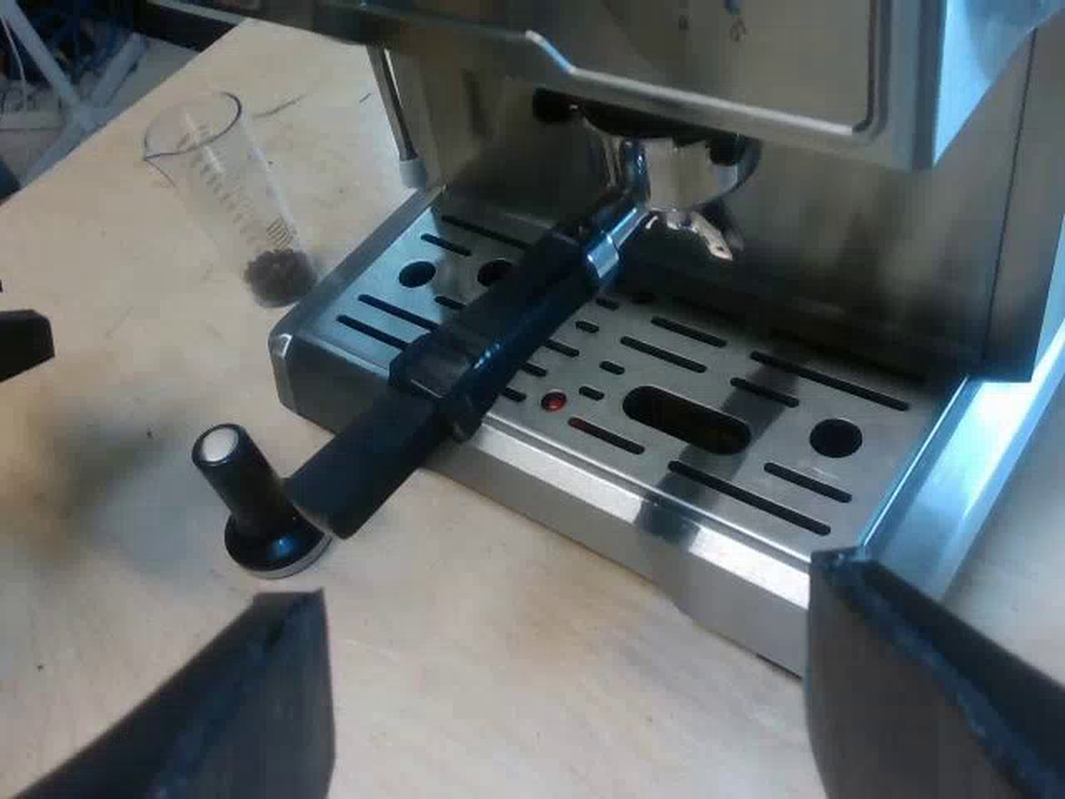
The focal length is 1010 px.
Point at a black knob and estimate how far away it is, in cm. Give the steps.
Position in the image: (250, 490)
Edge pixels: (196, 439), (299, 570)
Apparent size = √((299 - 196)² + (570 - 439)²) = 167 px
Real size ≈ 7.6 cm
Depth = focal length · real size / apparent size = 1010 · 7.6 / 167 = 46.0 cm
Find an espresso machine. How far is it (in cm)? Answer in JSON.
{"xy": [716, 100], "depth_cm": 23.5}
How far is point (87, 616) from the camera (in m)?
0.481
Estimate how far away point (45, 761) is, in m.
0.436
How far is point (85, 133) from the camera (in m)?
2.369
